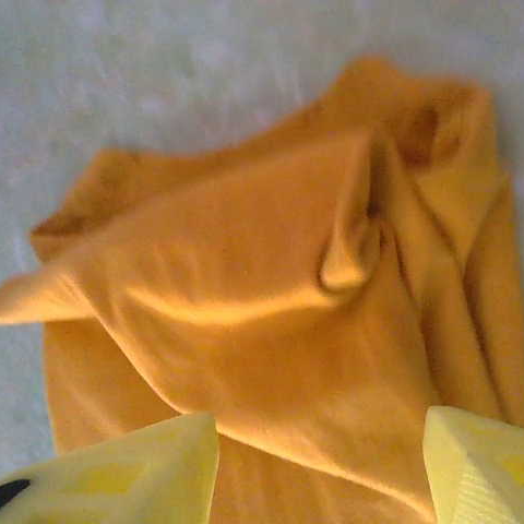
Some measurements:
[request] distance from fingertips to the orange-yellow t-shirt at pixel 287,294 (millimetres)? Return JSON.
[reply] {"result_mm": 39}
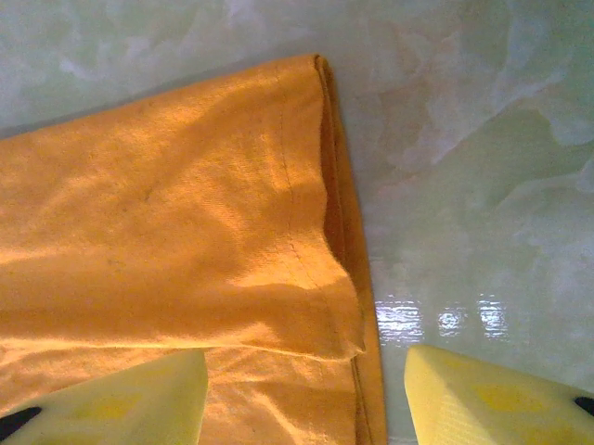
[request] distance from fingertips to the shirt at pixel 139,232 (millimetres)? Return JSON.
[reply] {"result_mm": 104}
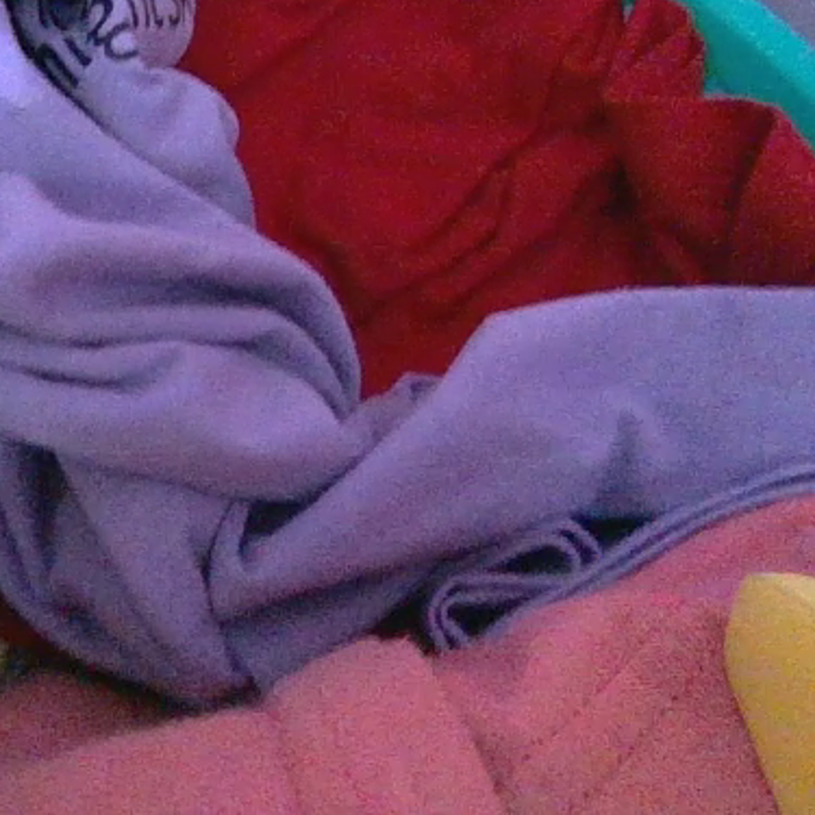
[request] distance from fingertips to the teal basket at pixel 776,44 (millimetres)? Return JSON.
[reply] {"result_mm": 192}
